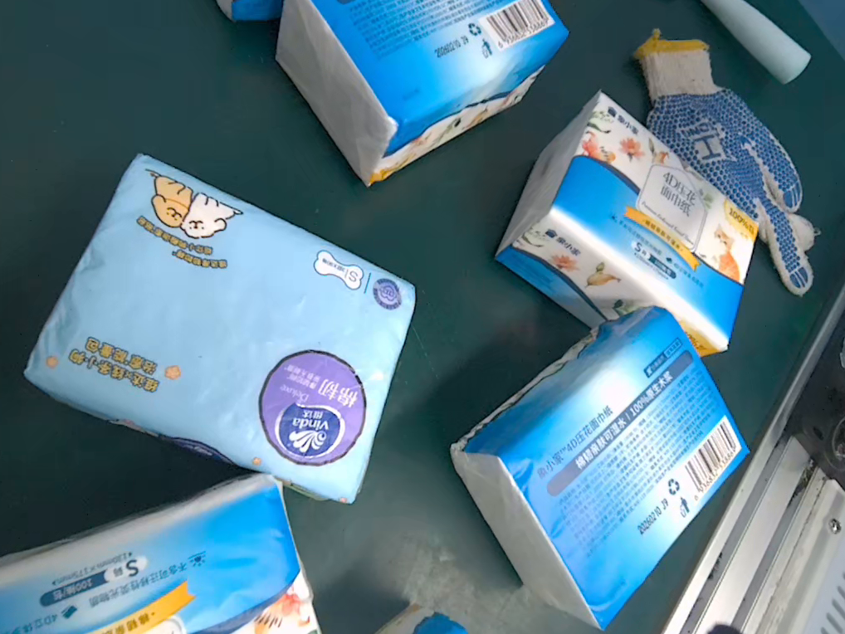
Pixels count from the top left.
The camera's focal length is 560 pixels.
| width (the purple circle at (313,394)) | 4.3 cm. |
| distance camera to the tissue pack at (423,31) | 28.3 cm. |
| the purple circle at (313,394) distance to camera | 23.2 cm. |
